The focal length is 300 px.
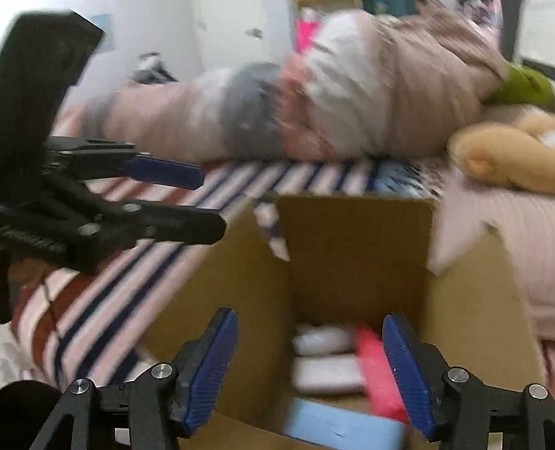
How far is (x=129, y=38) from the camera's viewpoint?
2.261m

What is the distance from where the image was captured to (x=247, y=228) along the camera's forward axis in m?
0.231

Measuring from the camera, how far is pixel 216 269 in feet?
0.635

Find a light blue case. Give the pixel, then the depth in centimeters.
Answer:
(345,433), 14.8 centimeters

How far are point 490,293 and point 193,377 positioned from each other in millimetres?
161

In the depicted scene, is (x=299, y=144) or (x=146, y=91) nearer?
(x=299, y=144)

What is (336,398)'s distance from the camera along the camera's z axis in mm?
239

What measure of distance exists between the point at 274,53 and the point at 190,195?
2.915m

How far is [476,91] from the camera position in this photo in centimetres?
46.9

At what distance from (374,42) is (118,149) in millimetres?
522

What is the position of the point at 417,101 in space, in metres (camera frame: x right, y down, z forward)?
(0.274, -0.254, 0.504)

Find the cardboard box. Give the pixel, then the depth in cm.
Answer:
[355,249], 23.2 cm

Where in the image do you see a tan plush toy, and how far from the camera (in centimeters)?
(542,159), 29.2 centimeters

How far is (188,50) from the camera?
9.837 feet

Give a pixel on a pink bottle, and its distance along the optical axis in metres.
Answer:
(377,374), 0.219 metres

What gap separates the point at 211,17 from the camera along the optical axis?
2851 millimetres

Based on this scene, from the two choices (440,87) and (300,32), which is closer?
(440,87)

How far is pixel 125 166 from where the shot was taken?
18.6 cm

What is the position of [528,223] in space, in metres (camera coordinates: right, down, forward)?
(0.293, -0.006, 0.253)

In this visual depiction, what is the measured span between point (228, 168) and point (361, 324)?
0.579 meters

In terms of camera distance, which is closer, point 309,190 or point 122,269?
point 122,269
